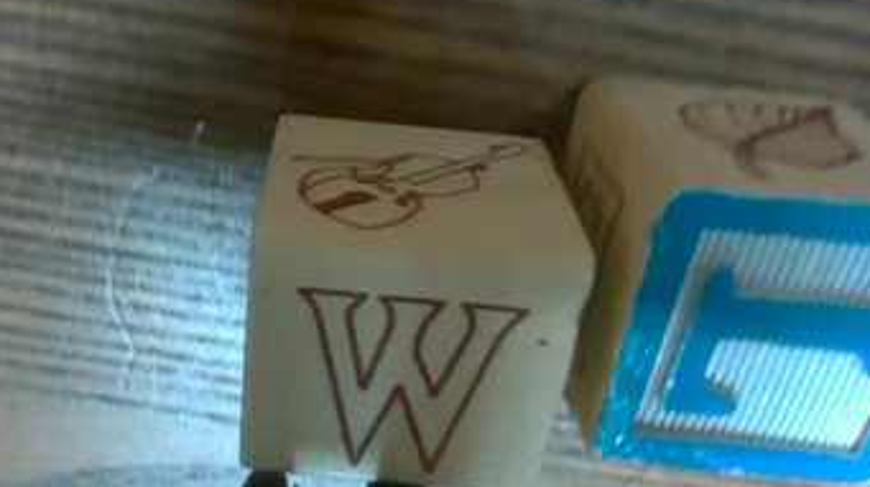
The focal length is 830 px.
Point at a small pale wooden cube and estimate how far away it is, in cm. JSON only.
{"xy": [422, 276], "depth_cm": 7.2}
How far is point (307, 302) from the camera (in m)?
0.074
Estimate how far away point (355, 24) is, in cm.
9.3
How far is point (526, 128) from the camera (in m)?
0.098
